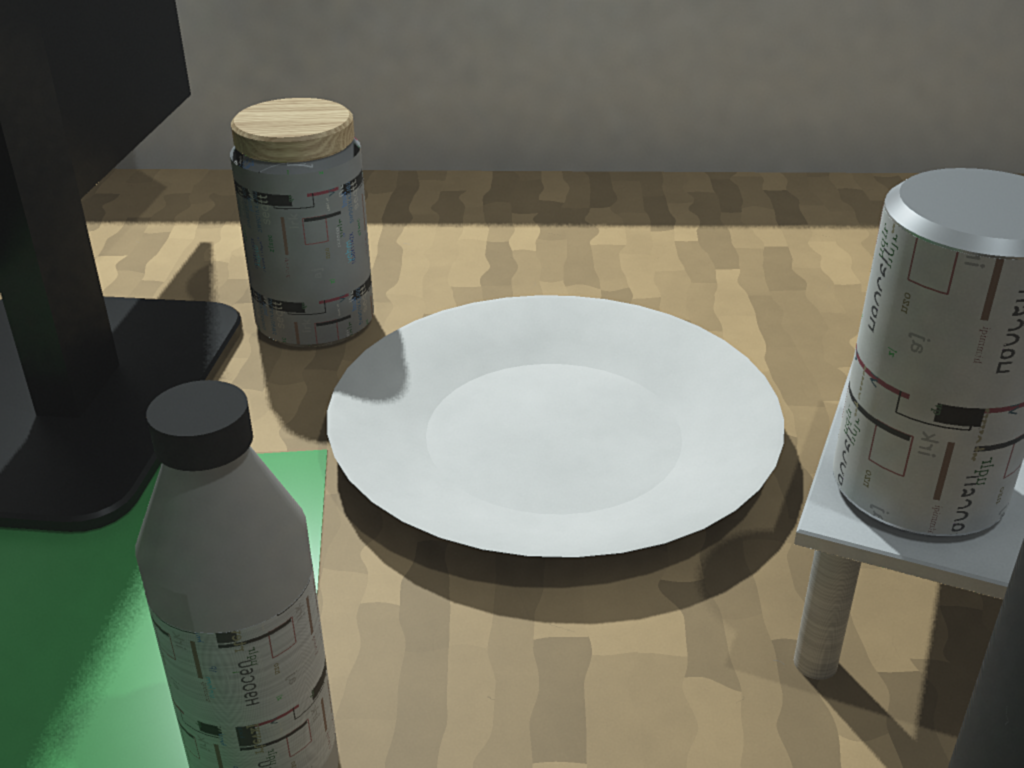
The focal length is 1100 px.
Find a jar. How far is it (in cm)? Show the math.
Position in the image: (303, 220)
Opposite edges: (290, 98), (314, 346)
Span in pixels = √((314 - 290)² + (346 - 98)²) = 249 px
True span ≈ 14.9 cm
Distance = focal length · true span / span in pixels = 1100 · 14.9 / 249 = 65.8 cm
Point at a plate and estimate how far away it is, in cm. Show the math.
Position in the image: (555, 426)
Opposite edges: (327, 419), (783, 432)
Span in pixels = √((783 - 327)² + (432 - 419)²) = 456 px
True span ≈ 23.9 cm
Distance = focal length · true span / span in pixels = 1100 · 23.9 / 456 = 57.7 cm
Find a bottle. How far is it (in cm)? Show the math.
Position in the image: (232, 591)
Opposite edges: (145, 591), (312, 567)
Span in pixels = √((312 - 145)² + (591 - 567)²) = 169 px
True span ≈ 5.3 cm
Distance = focal length · true span / span in pixels = 1100 · 5.3 / 169 = 34.5 cm
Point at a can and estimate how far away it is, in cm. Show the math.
Position in the image: (940, 358)
Opposite edges: (914, 533), (985, 169)
Span in pixels = √((985 - 914)² + (533 - 169)²) = 371 px
True span ≈ 13.3 cm
Distance = focal length · true span / span in pixels = 1100 · 13.3 / 371 = 39.4 cm
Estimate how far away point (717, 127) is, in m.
0.902
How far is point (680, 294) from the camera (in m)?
0.746
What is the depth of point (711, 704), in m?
0.453
